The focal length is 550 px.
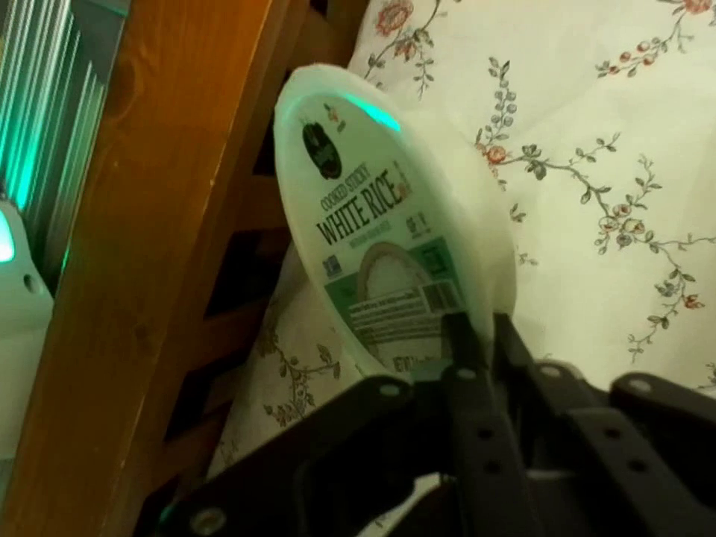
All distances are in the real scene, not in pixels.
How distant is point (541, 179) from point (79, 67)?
0.253 metres

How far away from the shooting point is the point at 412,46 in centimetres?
31.2

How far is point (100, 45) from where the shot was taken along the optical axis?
11.25 inches

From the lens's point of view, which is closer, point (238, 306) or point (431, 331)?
point (431, 331)

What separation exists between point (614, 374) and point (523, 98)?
0.538 ft

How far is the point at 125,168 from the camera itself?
0.824 ft

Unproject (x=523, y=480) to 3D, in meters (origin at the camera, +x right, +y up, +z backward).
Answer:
(0.026, -0.034, -0.085)

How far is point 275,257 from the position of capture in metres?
0.368

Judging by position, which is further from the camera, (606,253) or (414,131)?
(606,253)

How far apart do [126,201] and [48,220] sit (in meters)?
0.096

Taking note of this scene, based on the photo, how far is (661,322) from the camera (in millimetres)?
293

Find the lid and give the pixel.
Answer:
(371, 217)

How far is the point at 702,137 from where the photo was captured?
0.891ft

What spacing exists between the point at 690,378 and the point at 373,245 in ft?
0.717

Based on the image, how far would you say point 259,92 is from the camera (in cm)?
24.0

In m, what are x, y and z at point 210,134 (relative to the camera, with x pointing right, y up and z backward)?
(-0.062, 0.057, -0.235)

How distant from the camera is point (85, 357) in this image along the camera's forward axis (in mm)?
278

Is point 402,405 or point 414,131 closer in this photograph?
point 402,405
